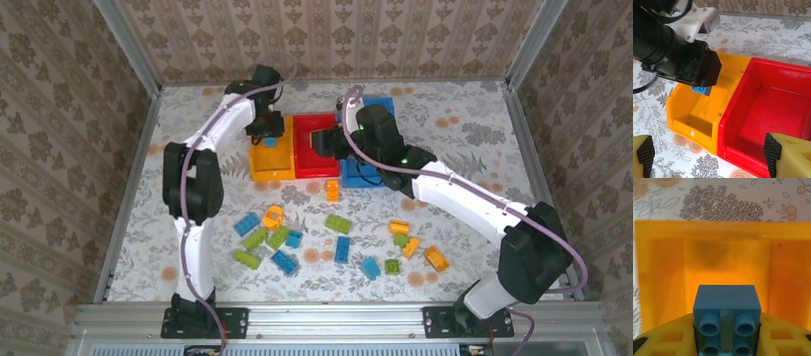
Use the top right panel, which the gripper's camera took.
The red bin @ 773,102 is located 28.1 centimeters from the end effector's fingertips.
